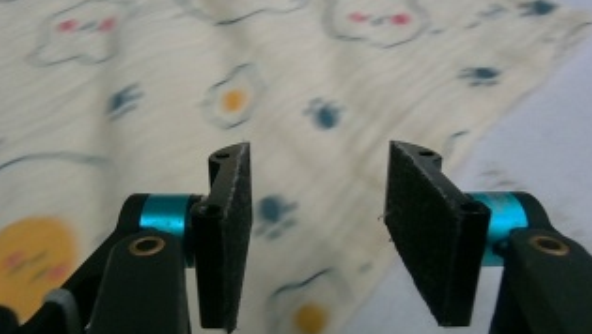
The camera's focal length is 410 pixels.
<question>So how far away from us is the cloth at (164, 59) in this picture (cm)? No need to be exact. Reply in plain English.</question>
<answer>Approximately 20 centimetres.</answer>
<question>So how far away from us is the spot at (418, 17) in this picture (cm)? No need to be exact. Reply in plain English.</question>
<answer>Approximately 21 centimetres.</answer>
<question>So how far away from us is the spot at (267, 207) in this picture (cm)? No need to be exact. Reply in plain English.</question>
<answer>Approximately 15 centimetres.</answer>
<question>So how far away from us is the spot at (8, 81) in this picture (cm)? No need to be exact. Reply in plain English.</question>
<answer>Approximately 19 centimetres.</answer>
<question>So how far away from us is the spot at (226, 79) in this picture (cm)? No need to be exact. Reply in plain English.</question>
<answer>Approximately 19 centimetres.</answer>
